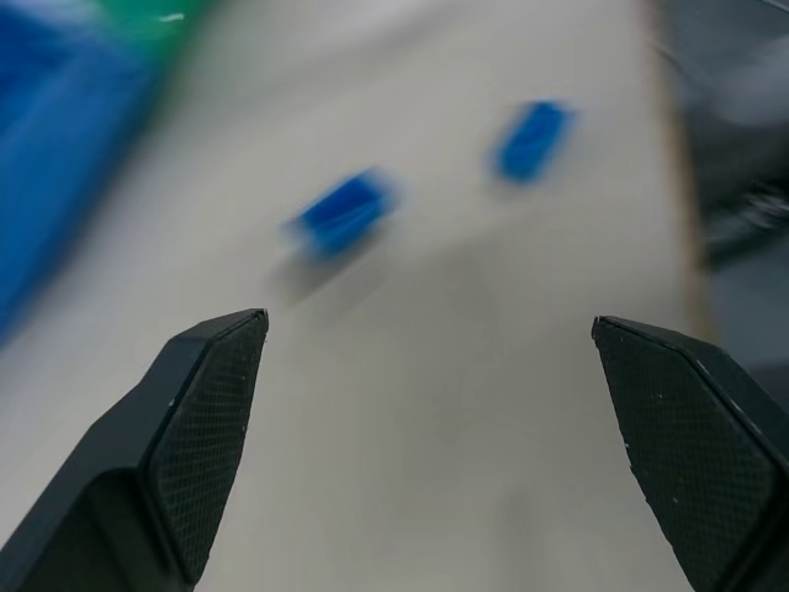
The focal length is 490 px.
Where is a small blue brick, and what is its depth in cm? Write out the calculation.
Position in the image: (527, 148)
Opposite edges: (514, 129), (553, 154)
Apparent size = √((553 - 514)² + (154 - 129)²) = 46 px
Actual size ≈ 1.7 cm
Distance = focal length · actual size / apparent size = 490 · 1.7 / 46 = 18.1 cm
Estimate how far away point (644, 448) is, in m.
0.08
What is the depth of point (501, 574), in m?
0.10
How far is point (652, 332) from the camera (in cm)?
8.4
